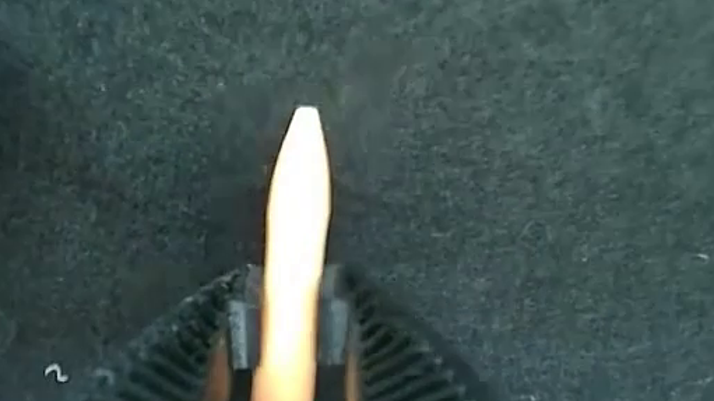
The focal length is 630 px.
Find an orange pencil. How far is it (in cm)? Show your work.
Position in the image: (294, 238)
Endpoints: (261, 317), (318, 322)
Size in the image = sqrt((318 - 261)^2 + (322 - 317)^2) = 57 px
Real size: about 1.2 cm
Distance from the camera = focal length * real size / size in the image = 630 * 1.2 / 57 = 13.3 cm
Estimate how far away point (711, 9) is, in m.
0.130
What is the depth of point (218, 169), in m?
0.140
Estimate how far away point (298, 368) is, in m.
0.130
